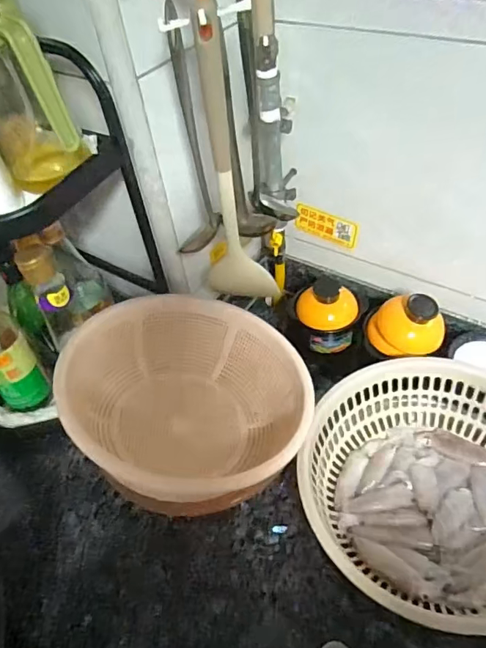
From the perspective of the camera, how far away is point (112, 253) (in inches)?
27.45

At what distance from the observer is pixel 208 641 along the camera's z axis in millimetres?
505

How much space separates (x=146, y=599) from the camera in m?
0.540

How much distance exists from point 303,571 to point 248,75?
1.742ft

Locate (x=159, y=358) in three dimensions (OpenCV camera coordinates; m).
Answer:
(-0.112, 0.047, 0.644)

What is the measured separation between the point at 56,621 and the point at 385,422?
452 millimetres

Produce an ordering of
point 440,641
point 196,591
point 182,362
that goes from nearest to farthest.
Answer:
point 440,641 → point 196,591 → point 182,362

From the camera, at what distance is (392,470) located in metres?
0.583

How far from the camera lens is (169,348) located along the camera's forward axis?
2.130 ft

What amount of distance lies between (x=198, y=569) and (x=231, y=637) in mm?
76

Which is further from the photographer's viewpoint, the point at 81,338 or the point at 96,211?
the point at 96,211

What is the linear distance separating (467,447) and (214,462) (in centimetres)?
30.7

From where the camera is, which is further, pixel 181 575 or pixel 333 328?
pixel 333 328

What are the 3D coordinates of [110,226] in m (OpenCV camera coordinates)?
(-0.188, -0.139, 0.679)

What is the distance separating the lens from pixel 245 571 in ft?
1.792

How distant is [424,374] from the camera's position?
0.591 meters

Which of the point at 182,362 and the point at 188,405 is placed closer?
the point at 188,405

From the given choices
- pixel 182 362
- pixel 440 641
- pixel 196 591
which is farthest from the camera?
pixel 182 362

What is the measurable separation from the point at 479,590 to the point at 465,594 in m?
0.014

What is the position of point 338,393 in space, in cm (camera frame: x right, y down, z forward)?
(11.5, 8.4, 57.9)

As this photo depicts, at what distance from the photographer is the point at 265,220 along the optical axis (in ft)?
1.900

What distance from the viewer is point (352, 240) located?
69.5cm

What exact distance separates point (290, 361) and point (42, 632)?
409 mm
